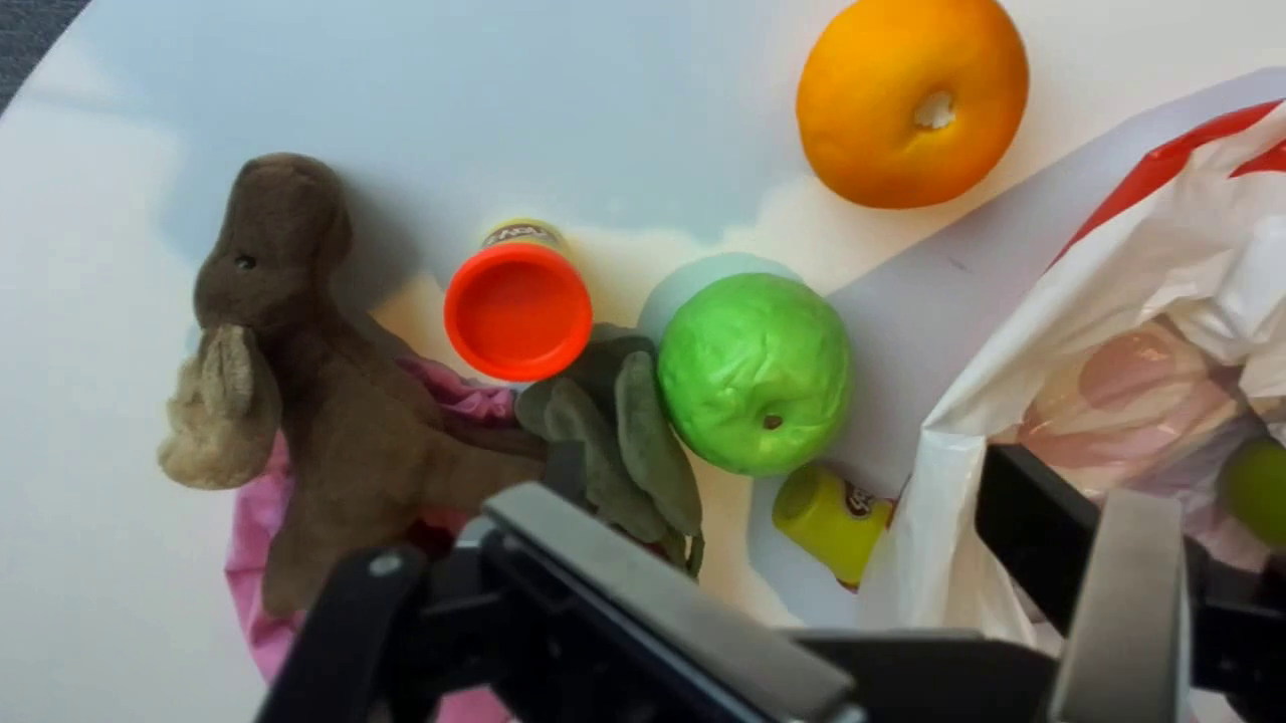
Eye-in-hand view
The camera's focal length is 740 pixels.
[request] How far should the jaws open to grab the orange-red lid near (x=515, y=309)? Tell me briefly.
[reply] It's about 5.5 cm across.
[request] Find the depth of the orange-red lid near (x=515, y=309). Tell me briefly.
[reply] Roughly 28.0 cm.
[request] Which is nearer to the camera, would you say: the orange near (x=912, y=81) or the bag near (x=1171, y=262)? Tell me briefly.
[reply] The nearer one is the orange.
